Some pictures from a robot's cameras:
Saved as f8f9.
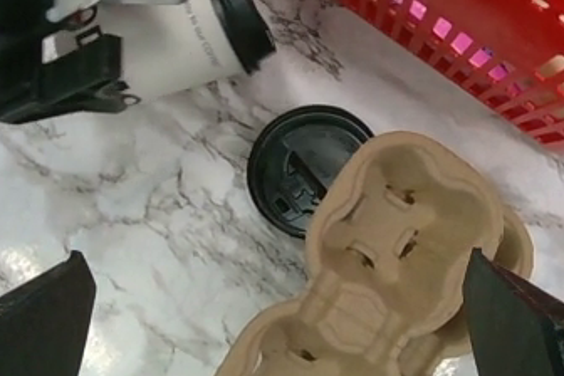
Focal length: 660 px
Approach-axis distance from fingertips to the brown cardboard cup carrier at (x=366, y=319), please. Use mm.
~99 mm
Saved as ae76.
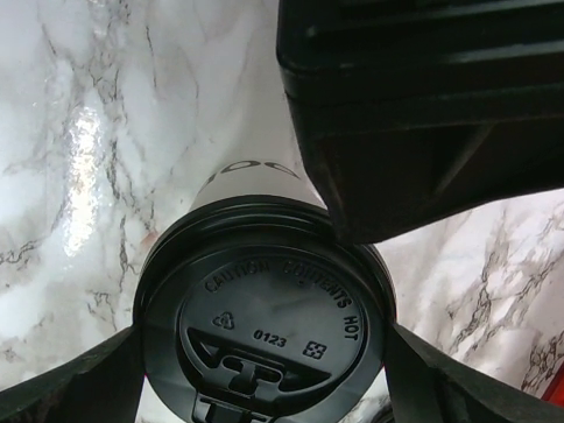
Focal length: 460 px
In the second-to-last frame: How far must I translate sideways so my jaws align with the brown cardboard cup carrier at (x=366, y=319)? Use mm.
right 42 mm
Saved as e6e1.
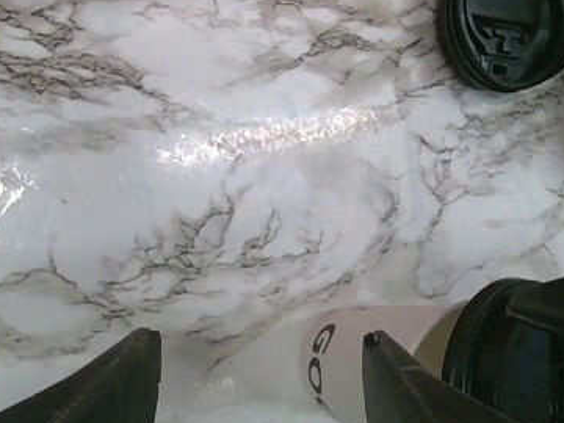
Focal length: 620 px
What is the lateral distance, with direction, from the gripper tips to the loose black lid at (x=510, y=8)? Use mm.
right 145 mm
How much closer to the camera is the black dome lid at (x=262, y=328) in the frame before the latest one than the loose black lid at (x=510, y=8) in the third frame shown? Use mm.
236 mm
